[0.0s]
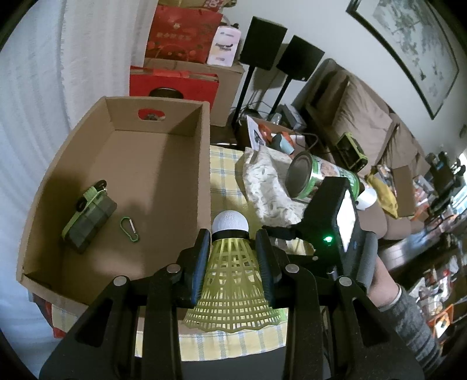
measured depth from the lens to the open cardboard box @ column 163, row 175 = 30.6 centimeters
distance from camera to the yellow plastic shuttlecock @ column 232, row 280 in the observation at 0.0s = 8.9 centimeters
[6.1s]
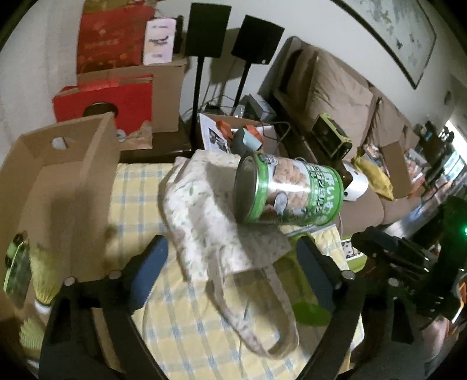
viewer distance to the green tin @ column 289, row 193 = 20.9 centimeters
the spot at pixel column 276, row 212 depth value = 21.4 centimeters
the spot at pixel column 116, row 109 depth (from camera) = 39.7 centimeters
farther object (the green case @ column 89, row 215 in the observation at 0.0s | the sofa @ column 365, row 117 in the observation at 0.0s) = the sofa
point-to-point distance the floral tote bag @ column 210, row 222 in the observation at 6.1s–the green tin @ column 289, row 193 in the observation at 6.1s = 10.4 centimeters
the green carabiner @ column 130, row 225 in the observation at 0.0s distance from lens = 23.6 centimeters
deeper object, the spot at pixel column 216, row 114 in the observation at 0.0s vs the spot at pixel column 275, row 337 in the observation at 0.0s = the spot at pixel column 216, row 114 in the observation at 0.0s
